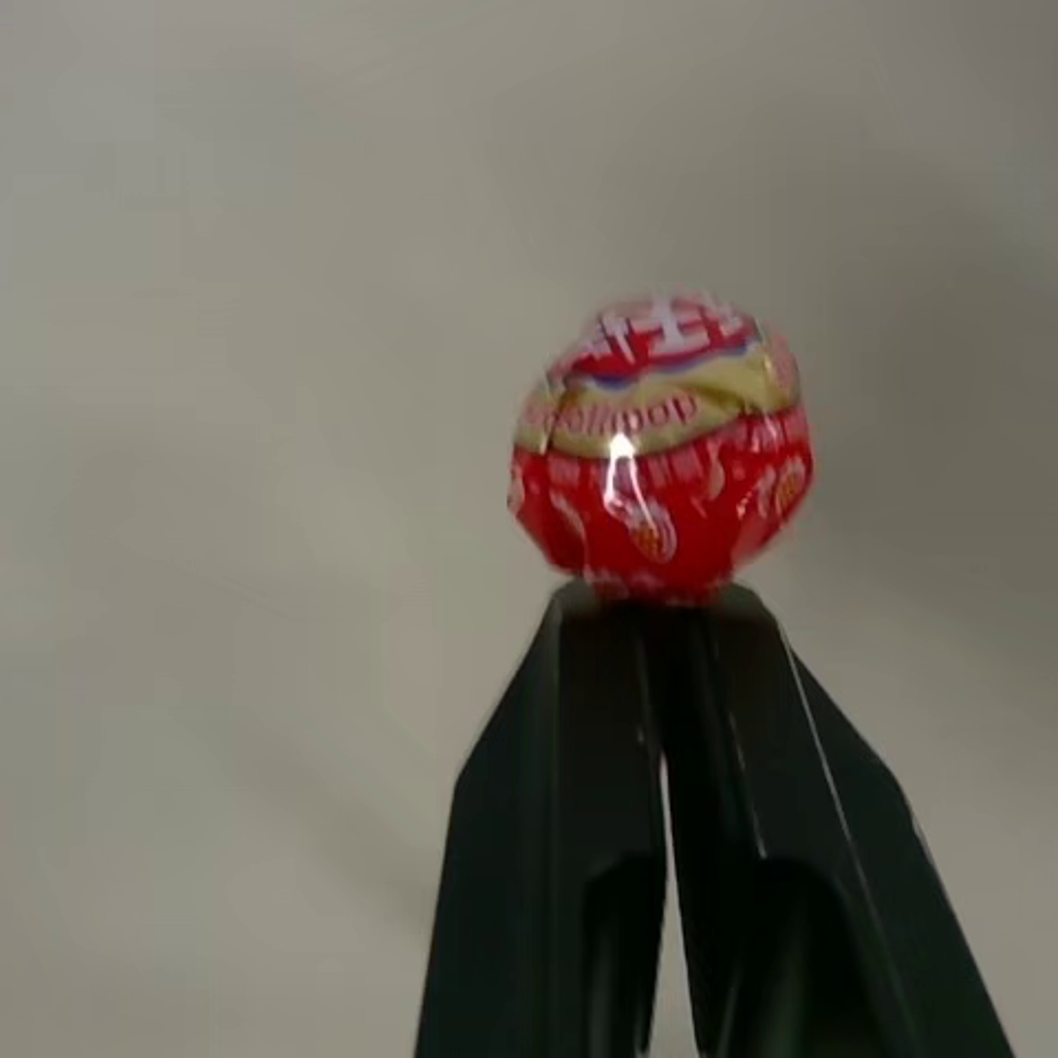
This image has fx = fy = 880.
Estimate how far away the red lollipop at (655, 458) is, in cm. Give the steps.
Physical size: about 3.0 cm
Edges: (558, 566), (772, 331)
Size in pixels = sqrt((772 - 558)^2 + (566 - 331)^2) = 318 px
Distance = focal length * physical size / size in pixels = 880 * 3.0 / 318 = 8.3 cm
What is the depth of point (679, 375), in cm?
7.9
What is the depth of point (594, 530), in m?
0.08
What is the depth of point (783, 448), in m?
0.08
